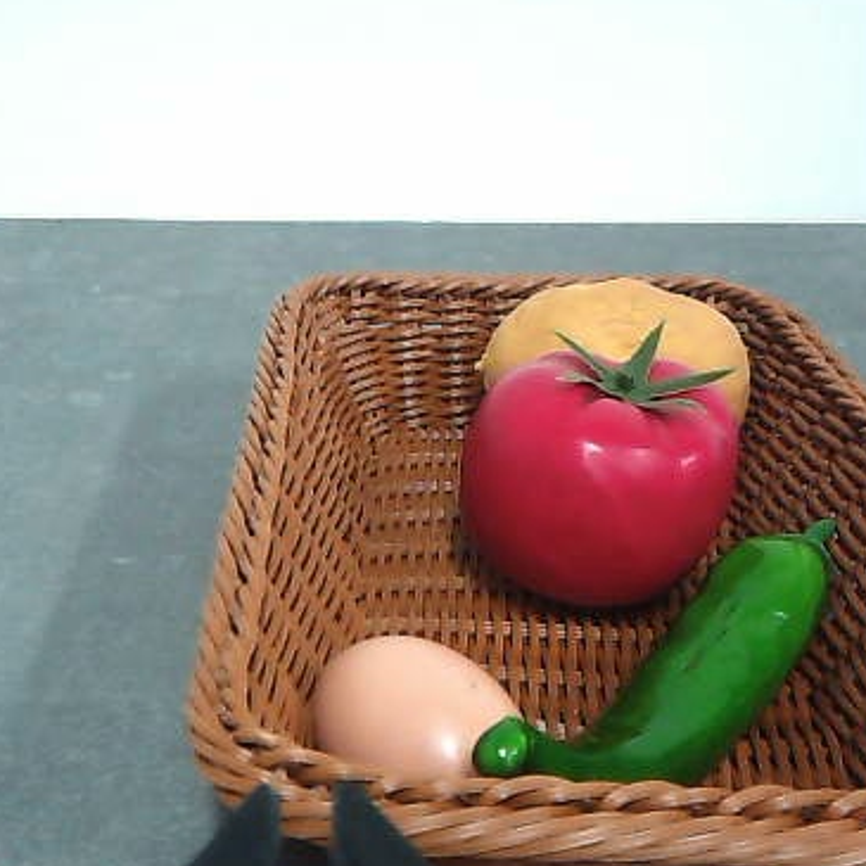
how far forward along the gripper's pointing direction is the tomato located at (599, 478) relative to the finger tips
Approximately 175 mm

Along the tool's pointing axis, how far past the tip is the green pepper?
Approximately 130 mm

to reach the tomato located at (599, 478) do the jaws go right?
Yes

